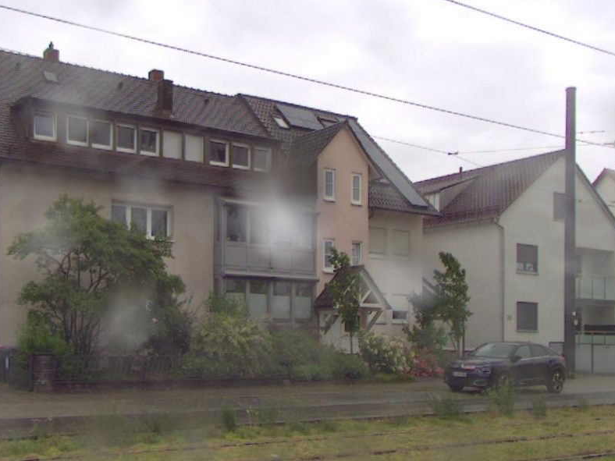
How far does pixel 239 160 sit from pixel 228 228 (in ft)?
14.5

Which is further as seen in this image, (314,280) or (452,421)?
(314,280)

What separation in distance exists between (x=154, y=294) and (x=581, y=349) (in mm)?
23219

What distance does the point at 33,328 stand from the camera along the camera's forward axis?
19569mm

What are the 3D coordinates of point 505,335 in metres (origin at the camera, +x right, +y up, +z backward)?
(9.57, -5.05, -40.16)

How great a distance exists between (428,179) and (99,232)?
1183 inches

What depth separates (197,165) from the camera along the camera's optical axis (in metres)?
28.5

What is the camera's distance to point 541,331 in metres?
42.0

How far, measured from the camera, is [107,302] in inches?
814

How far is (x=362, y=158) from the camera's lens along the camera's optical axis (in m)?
33.2

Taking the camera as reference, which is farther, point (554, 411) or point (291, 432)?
point (554, 411)

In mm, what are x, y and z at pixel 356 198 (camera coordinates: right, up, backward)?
(1886, 1213, -32746)

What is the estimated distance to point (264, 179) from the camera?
30108 millimetres

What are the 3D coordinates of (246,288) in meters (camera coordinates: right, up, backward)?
(-2.31, -2.05, -28.81)

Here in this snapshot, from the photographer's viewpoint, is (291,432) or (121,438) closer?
(121,438)

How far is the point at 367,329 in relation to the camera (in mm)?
27939

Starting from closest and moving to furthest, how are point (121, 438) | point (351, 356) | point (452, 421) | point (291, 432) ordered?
point (121, 438), point (291, 432), point (452, 421), point (351, 356)

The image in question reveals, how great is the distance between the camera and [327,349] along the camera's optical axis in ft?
88.4

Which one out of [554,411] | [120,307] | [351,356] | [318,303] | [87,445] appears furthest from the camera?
[318,303]

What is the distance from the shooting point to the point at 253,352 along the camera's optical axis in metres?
24.1

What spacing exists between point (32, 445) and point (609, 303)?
41.8 metres

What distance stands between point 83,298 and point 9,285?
4.74m

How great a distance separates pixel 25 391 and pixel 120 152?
11469 millimetres
